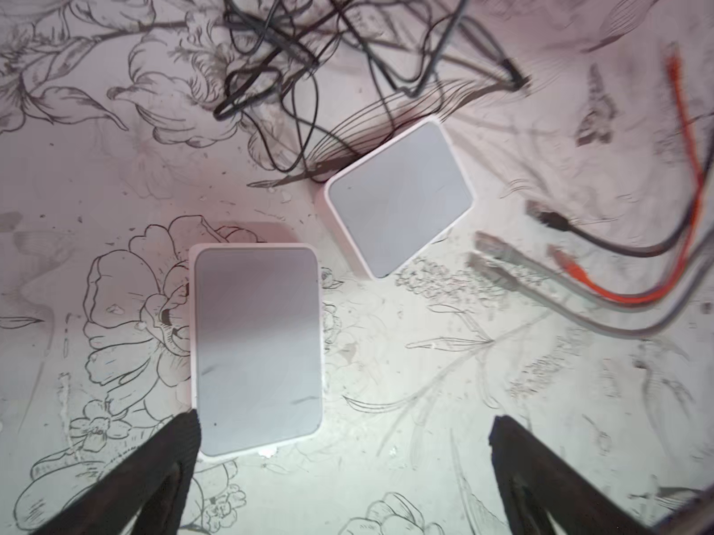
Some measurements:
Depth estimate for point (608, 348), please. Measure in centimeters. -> 31.5 cm
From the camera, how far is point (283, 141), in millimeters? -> 189 mm
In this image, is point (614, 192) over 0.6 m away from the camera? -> no
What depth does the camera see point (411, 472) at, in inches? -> 8.7 in
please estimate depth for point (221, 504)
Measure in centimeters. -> 17.1 cm
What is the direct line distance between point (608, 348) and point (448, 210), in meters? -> 0.242 m
